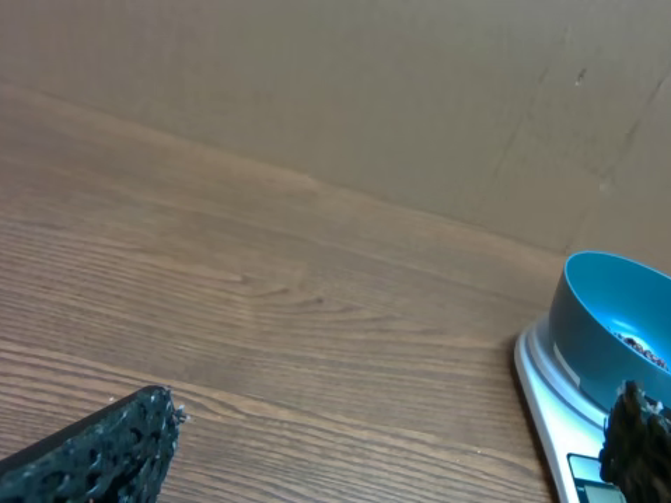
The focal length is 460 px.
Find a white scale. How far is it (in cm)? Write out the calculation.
Position in the image: (568, 416)
Endpoints: (536, 425), (596, 405)
Size in the image = √((596 − 536)² + (425 − 405)²) = 63 px
Real size ≈ 4.7 cm
Depth = focal length × real size / size in the image = 460 × 4.7 / 63 = 34.3 cm
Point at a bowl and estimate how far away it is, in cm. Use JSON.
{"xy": [624, 306], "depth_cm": 42.5}
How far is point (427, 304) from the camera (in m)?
0.438
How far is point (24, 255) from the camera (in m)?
0.322
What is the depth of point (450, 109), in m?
0.567
